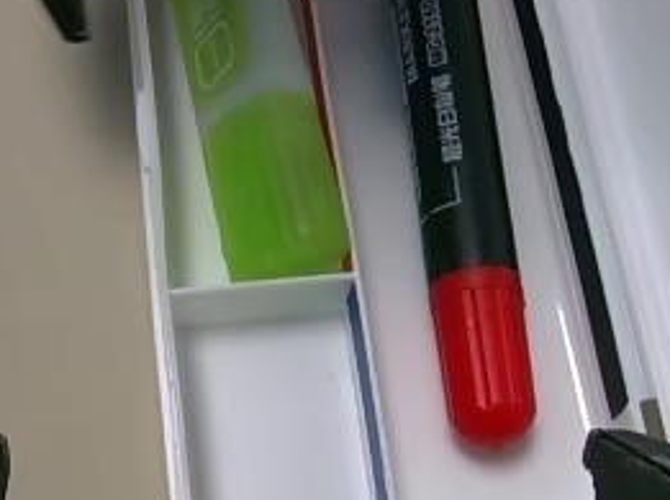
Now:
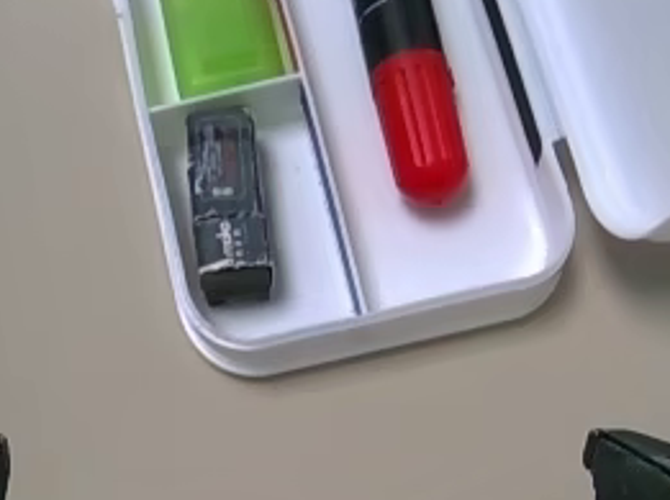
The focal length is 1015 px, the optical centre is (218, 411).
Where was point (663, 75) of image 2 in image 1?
out of view
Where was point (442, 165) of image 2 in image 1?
[509, 409]
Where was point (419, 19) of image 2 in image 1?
[495, 226]
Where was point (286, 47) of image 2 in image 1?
[336, 235]
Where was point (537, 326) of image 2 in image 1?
out of view
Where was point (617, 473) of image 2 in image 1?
on the gripper
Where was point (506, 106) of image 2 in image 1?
[584, 344]
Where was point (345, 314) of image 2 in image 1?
out of view
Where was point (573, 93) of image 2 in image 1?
out of view
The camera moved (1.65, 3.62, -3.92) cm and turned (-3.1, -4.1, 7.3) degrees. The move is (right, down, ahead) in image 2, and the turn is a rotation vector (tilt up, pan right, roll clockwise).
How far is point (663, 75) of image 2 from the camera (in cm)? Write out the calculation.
Match in image 1: out of view, so can't triangulate
Depth by eye ≈ 19.5 cm
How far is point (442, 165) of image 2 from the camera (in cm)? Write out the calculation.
Match in image 1: (509, 409)
Lens distortion: small
Without the rotation = (509, 409) rotated by (3.1, 4.1, -7.3) degrees = (584, 311)
Shift in y = 311 − 165 = 146 px
Pixels from centre = 311 − 411 = -100 px
Depth = (focal length × move down − pixels from centre × move ahead) ÷ shift = (1015 × 3.62 − (-100) × (-3.92)) ÷ 146 = (3674.3 − 392) ÷ 146 = 3282.3 ÷ 146 = 22.5 cm
